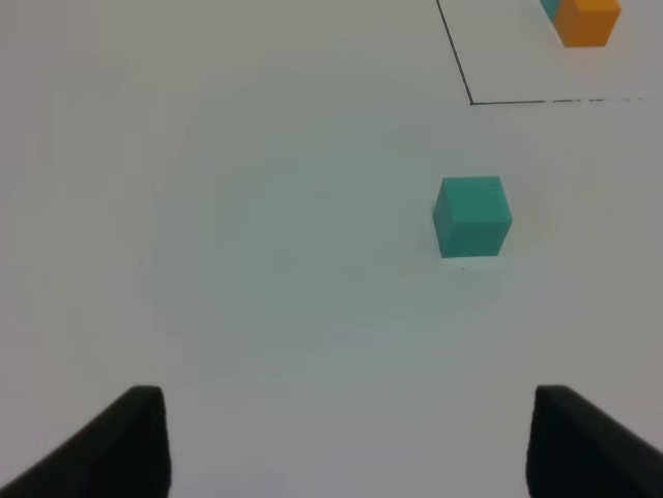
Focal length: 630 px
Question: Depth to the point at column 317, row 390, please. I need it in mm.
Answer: 367 millimeters or so.

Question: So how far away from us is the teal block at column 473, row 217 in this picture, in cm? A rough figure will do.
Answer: Approximately 41 centimeters.

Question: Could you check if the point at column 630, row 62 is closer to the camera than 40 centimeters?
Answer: no

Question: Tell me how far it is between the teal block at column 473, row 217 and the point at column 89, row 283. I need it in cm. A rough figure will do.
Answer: Around 25 centimeters.

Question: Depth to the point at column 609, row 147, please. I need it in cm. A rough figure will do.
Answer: That's 52 centimeters.

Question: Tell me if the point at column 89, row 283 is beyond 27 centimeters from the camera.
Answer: yes

